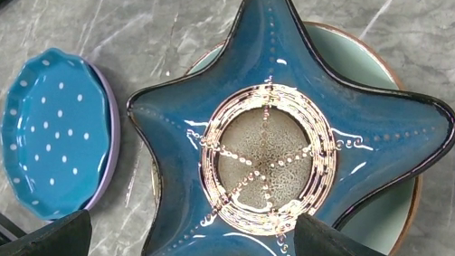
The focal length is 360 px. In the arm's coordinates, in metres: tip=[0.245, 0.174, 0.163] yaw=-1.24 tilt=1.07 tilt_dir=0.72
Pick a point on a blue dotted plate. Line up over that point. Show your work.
Blue dotted plate: at (55, 137)
Going straight down, the gripper lands at: (290, 213)
Gap right in the picture ≈ -0.297 m
Gap up in the picture ≈ 0.086 m
Picture right, in the arm's axes = (cos(yaw), sin(yaw)) = (cos(-1.24), sin(-1.24)) = (0.325, -0.946)
Picture up, in the arm's axes = (-sin(yaw), cos(yaw)) = (0.946, 0.325)
Move = gap right · picture right + gap up · picture up = -0.297 · (0.325, -0.946) + 0.086 · (0.946, 0.325) = (-0.015, 0.309) m
Goal = tip + move = (0.245, 0.174) + (-0.015, 0.309) = (0.230, 0.483) m
Length of the move = √((-0.015)² + 0.309²) = 0.309 m
Lined up to begin with (within 0.02 m)? 0.309 ≥ 0.02, so no
